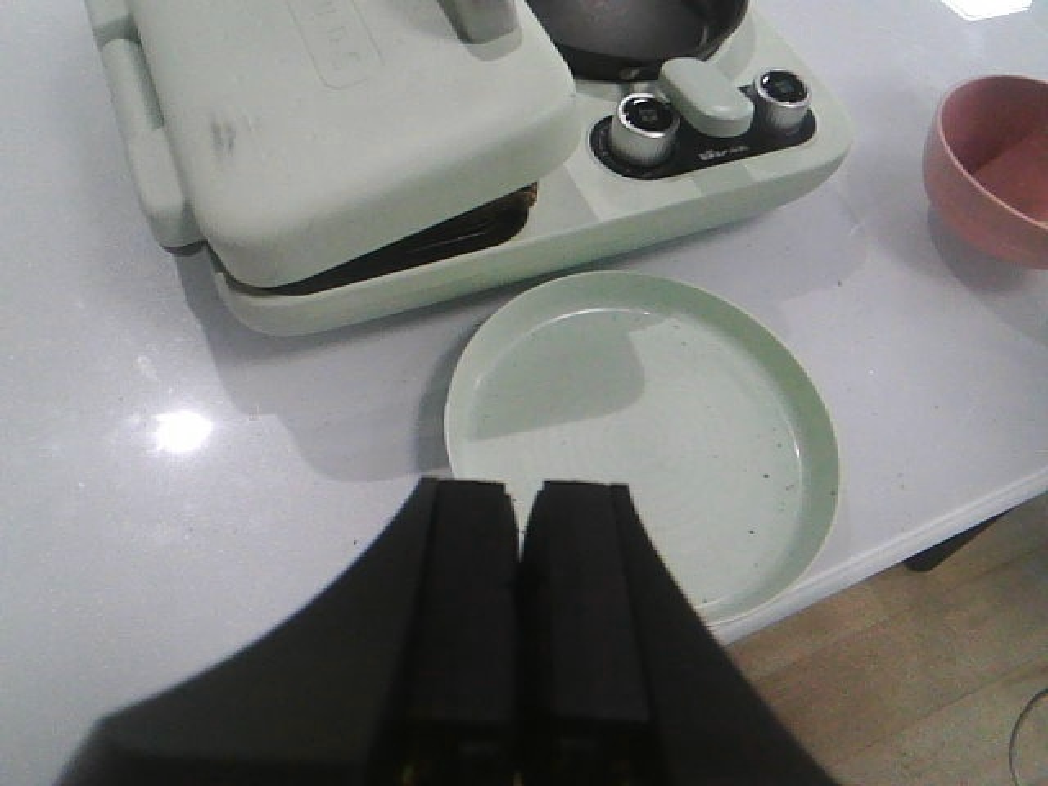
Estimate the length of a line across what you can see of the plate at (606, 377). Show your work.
Physical size ≈ 18.5 cm
Opposite edges: (477, 332), (830, 523)
Size in pixels = √((830 - 477)² + (523 - 332)²) = 401 px
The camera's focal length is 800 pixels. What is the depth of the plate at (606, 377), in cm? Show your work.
Depth = focal length × physical size / size in pixels = 800 × 18.5 / 401 = 36.9 cm
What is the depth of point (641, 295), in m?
0.427
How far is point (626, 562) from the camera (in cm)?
9.3
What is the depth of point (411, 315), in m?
0.418
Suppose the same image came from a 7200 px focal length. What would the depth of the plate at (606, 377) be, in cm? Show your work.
Depth = focal length × physical size / size in pixels = 7200 × 18.5 / 401 = 332.2 cm
